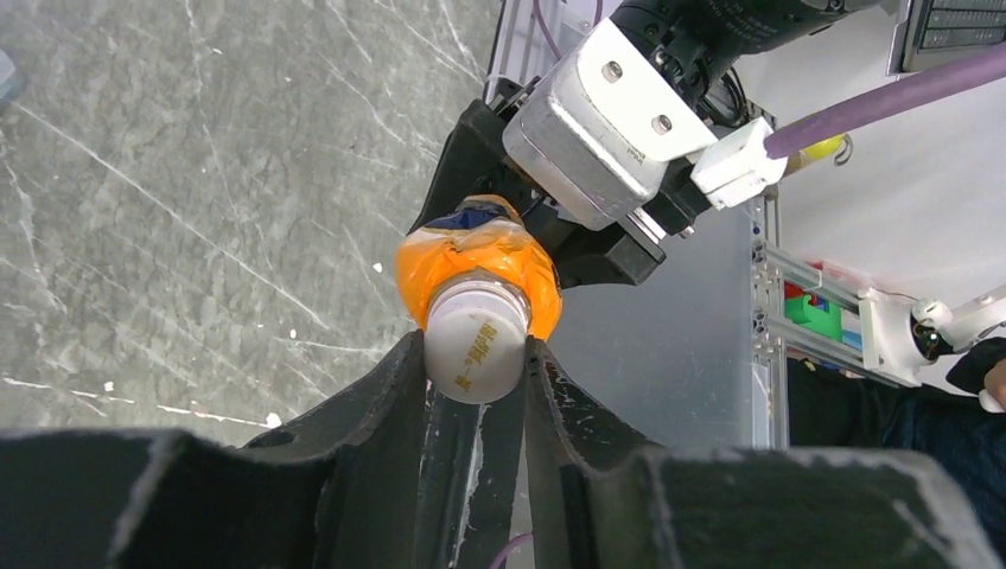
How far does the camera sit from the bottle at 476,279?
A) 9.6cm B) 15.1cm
B) 15.1cm
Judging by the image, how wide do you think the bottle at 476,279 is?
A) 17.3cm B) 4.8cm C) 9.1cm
B) 4.8cm
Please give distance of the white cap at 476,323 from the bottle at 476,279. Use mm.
18mm.
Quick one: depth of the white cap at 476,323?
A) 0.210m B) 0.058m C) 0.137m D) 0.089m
C) 0.137m
